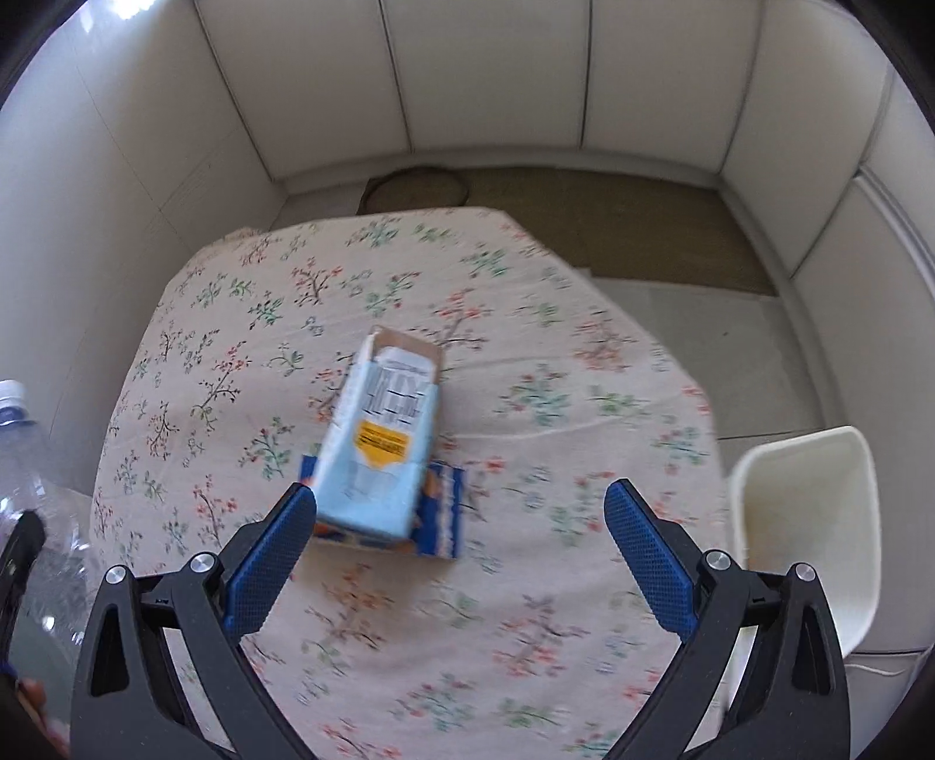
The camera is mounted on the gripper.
Q1. Grasp planning: width of the light-blue carton? Reply in plain English.
A1. Approximately 0.054 m.

Q2. What is the direct line distance between the dark-blue packet seen at (x=442, y=515) and the light-blue carton seen at (x=380, y=444)? Reply in plain English.
A2. Approximately 0.059 m.

Q3. Checking: how far is the light-blue carton from my camera right now? Reply in plain English.
A3. It's roughly 0.180 m from the lens.

